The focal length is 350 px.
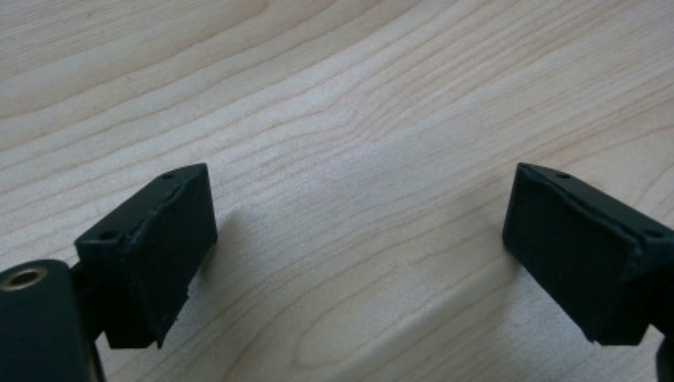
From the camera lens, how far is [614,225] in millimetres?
63

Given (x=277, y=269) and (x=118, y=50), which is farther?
(x=118, y=50)

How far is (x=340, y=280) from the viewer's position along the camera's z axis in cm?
10.3

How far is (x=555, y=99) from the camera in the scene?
0.428ft

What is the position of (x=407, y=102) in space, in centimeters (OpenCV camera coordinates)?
(2.6, -3.3, 12.8)

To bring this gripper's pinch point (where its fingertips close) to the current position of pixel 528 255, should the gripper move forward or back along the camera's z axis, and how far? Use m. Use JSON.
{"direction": "back", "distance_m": 0.026}

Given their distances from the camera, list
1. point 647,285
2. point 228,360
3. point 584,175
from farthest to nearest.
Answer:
point 584,175 → point 228,360 → point 647,285

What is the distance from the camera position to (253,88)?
0.130m

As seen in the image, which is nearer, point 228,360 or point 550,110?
point 228,360

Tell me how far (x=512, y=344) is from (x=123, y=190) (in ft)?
0.422

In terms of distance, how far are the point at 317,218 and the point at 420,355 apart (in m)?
0.049

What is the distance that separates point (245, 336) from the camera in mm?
97

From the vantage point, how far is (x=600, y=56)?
14.0 cm

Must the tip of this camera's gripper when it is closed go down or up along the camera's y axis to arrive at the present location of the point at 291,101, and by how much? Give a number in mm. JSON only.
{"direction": "up", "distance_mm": 35}

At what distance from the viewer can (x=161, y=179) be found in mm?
84

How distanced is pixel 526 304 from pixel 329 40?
11.8 centimetres

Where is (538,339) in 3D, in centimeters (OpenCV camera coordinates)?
(5.7, 4.2, 9.7)

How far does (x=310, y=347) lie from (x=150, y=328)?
0.146ft

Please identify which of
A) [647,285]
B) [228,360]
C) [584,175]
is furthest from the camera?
[584,175]

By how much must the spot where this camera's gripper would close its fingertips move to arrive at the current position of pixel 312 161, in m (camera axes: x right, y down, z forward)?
(-0.018, -0.012, 0.007)

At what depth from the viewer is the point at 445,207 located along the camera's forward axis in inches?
4.42

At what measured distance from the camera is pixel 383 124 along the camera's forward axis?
124mm

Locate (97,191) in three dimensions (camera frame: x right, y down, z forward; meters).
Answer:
(-0.079, 0.000, 0.113)

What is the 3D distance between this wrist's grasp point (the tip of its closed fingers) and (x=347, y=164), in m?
0.014

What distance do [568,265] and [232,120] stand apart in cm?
10.9

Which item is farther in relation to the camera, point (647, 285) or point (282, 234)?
point (282, 234)
